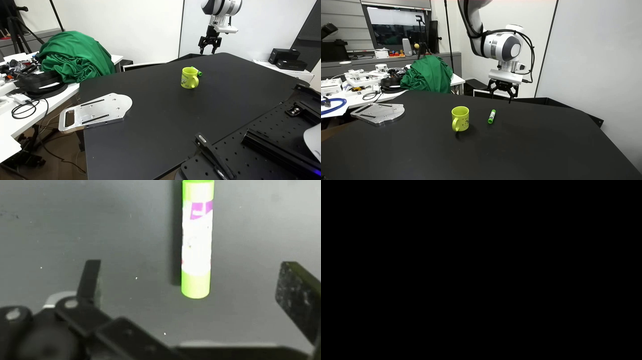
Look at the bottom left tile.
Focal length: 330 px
What is the longest measurement of the white label at pixel <197, 251>? In centimetres, please. No need to be exact.
7 centimeters.
is the white label at pixel <197, 251> over 5.7 centimeters wide
(yes/no)
No.
